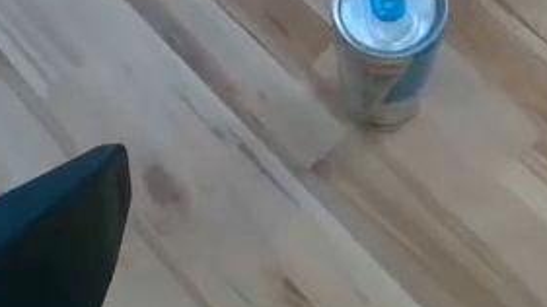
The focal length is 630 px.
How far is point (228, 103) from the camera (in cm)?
41.7
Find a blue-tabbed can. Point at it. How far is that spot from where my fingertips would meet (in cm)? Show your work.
Where the fingertips would meet: at (361, 169), depth ≈ 10.9 cm
Blue-tabbed can: at (388, 32), depth ≈ 28.0 cm
Ahead = object depth - fingertip depth = 28.0 - 10.9 = 17.1 cm
Right of the fingertips ≈ 2.8 cm
Down from the fingertips ≈ -3.2 cm
Straight-line distance = sqrt(ahead^2 + right^2 + down^2) = sqrt(17.1^2 + 2.8^2 + (-3.2)^2) = 17.6 cm
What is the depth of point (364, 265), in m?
0.375
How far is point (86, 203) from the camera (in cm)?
8.8
